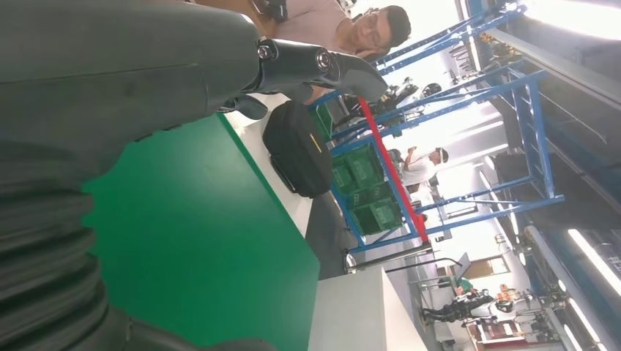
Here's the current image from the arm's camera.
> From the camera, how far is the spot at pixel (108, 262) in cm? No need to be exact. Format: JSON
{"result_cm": 37}
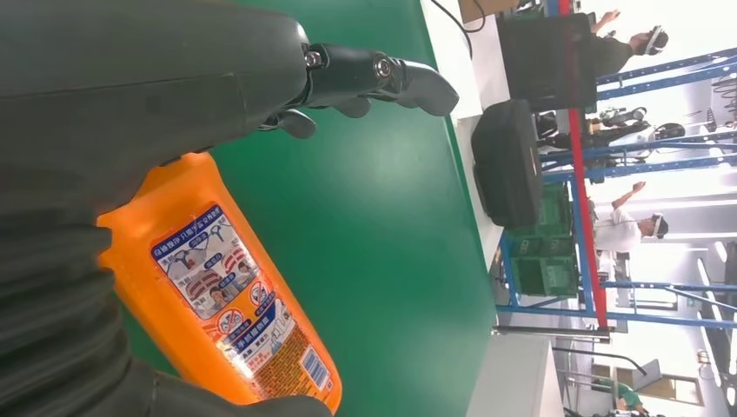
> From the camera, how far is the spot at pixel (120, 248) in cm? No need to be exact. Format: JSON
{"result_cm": 18}
